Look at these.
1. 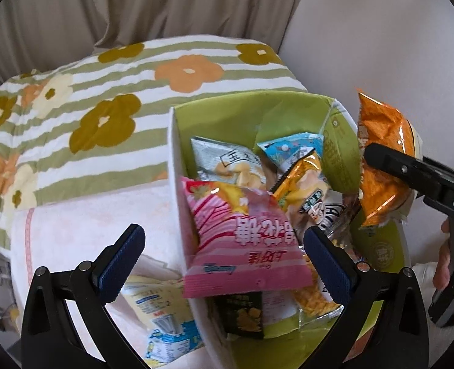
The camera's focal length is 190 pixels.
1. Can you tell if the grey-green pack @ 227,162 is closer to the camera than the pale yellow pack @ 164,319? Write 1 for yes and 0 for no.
0
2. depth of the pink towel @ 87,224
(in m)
0.25m
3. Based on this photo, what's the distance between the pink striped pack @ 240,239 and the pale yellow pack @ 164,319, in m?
0.11m
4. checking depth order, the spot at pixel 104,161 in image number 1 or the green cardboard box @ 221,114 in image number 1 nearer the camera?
The green cardboard box @ 221,114 in image number 1
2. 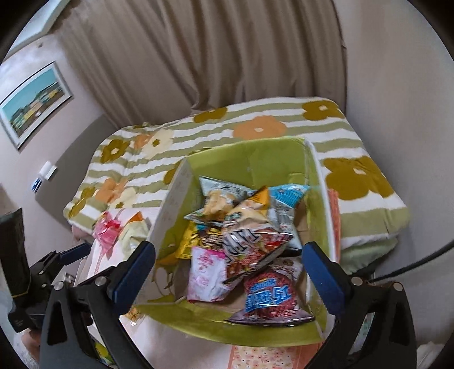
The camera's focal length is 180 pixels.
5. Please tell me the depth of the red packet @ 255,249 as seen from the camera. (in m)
0.21m
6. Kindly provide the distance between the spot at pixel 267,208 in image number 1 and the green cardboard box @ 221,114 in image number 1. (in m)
0.14m
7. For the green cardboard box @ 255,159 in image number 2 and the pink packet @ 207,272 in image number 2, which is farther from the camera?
The green cardboard box
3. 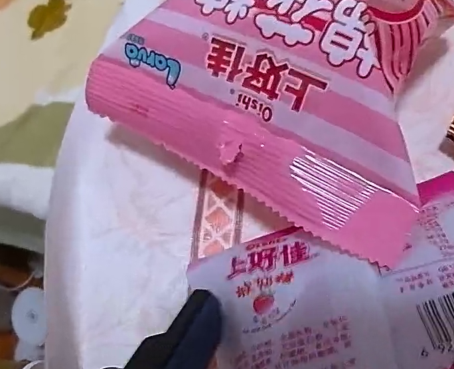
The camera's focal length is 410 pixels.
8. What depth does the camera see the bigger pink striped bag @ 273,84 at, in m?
0.12m
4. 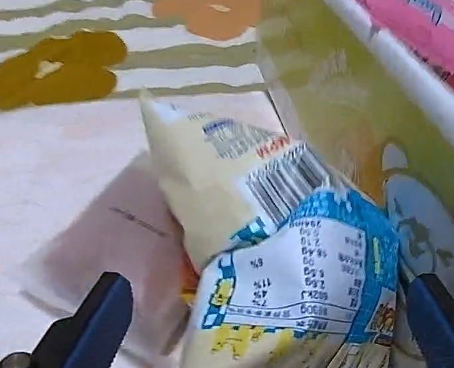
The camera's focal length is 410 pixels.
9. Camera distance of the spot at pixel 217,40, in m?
0.72m
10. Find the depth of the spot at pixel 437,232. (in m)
0.12m
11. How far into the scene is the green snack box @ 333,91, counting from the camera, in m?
0.18m
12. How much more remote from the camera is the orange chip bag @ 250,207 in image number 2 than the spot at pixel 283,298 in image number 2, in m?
0.07m
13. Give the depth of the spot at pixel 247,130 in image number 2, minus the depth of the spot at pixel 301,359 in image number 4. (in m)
0.79m
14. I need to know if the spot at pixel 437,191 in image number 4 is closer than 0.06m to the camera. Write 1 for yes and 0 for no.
0
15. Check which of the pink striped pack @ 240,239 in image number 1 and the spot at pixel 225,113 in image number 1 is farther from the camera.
The spot at pixel 225,113 in image number 1
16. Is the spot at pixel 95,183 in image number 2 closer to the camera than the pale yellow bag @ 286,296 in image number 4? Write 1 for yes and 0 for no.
0
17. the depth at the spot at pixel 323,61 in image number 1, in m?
0.72m
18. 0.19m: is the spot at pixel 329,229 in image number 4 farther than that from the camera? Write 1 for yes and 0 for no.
0
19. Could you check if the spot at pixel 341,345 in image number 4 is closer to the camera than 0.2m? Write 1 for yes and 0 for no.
1
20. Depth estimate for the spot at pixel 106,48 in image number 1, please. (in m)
0.72m
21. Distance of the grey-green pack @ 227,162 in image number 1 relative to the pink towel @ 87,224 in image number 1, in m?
0.25m
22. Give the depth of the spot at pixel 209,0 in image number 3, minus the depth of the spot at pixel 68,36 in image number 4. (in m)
-0.58m
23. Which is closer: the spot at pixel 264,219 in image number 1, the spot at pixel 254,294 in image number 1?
The spot at pixel 264,219 in image number 1
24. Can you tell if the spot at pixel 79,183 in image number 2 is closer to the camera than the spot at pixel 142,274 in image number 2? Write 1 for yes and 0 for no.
0
